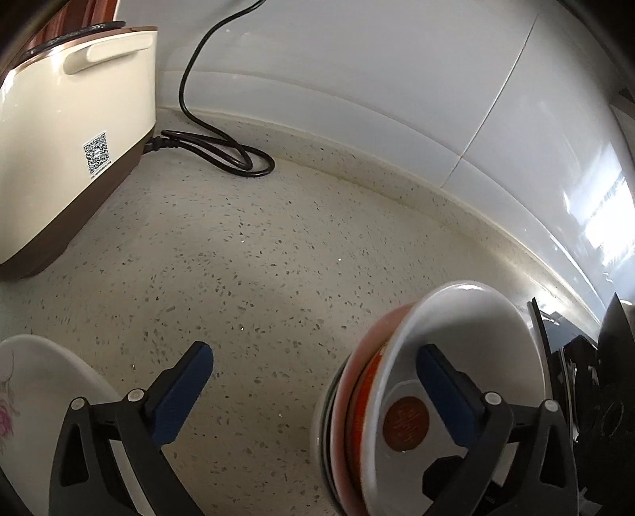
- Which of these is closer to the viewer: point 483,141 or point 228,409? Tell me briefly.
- Point 228,409, by the look of it.
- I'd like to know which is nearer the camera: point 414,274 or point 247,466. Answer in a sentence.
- The closer one is point 247,466.
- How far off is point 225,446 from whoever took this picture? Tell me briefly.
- Somewhere near 3.6 inches.
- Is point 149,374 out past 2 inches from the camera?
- Yep
